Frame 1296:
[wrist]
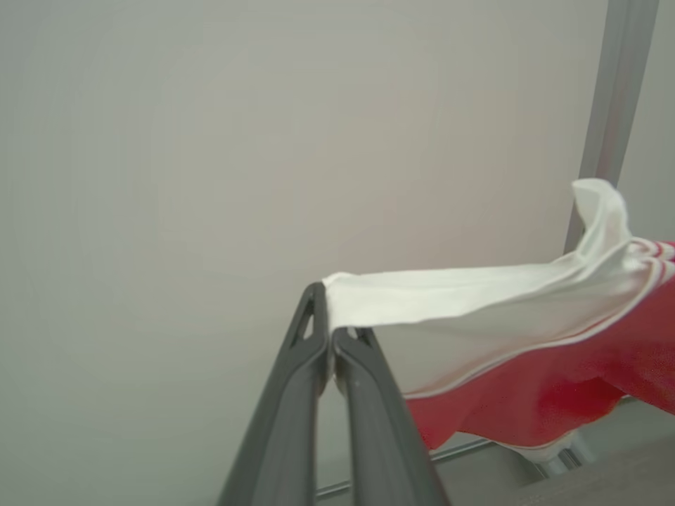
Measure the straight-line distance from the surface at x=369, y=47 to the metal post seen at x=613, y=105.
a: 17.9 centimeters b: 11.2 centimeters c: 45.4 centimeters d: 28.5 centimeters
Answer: d
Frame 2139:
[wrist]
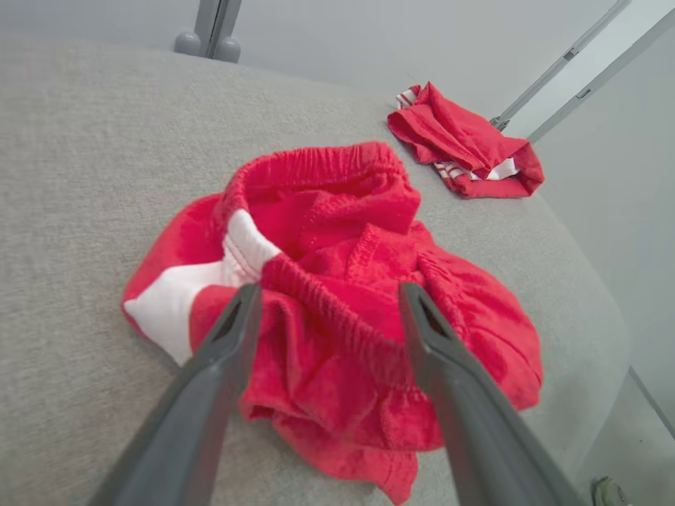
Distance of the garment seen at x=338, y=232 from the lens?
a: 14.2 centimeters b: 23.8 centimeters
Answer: a
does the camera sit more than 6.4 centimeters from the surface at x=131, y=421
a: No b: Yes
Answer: b
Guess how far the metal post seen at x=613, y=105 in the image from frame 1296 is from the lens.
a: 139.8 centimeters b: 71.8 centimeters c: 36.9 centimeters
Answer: c
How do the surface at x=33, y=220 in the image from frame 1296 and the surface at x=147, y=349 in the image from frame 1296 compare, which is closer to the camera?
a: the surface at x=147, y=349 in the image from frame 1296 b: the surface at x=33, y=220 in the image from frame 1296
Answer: b
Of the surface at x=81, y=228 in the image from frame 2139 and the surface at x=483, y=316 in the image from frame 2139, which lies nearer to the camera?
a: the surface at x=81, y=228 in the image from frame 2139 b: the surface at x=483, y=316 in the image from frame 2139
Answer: b
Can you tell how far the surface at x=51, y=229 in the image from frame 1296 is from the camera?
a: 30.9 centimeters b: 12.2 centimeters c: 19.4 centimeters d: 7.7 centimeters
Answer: a
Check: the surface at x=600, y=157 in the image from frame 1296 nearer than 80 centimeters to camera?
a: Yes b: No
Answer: a
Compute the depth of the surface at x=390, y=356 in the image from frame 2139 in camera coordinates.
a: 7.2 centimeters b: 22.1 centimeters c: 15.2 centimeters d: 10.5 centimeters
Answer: d
